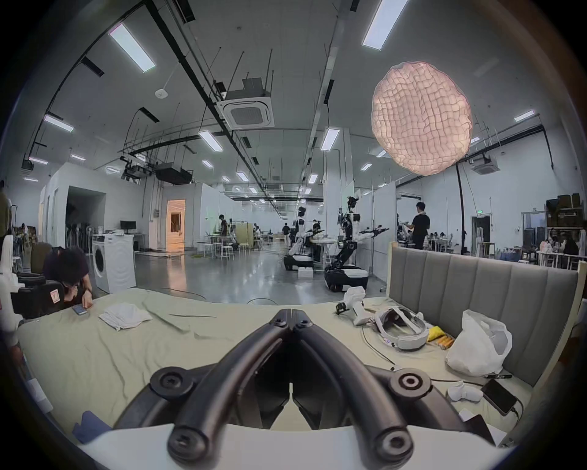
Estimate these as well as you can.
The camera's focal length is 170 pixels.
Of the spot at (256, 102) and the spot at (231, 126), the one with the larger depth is the spot at (231, 126).
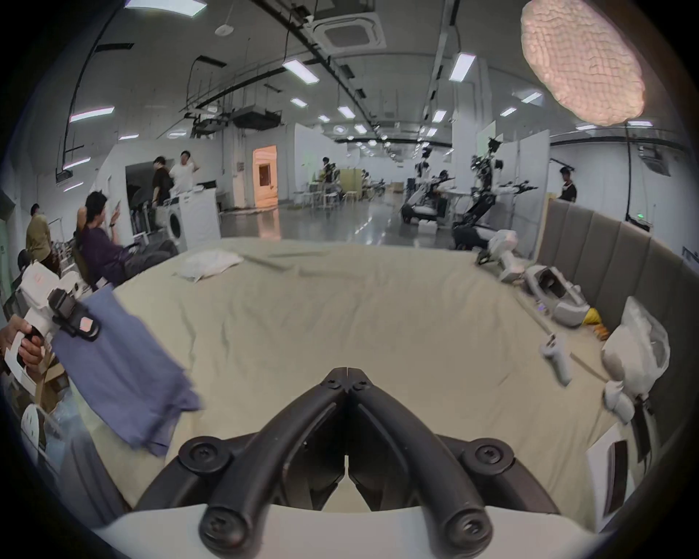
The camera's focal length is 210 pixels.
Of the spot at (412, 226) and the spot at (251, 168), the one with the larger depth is the spot at (251, 168).
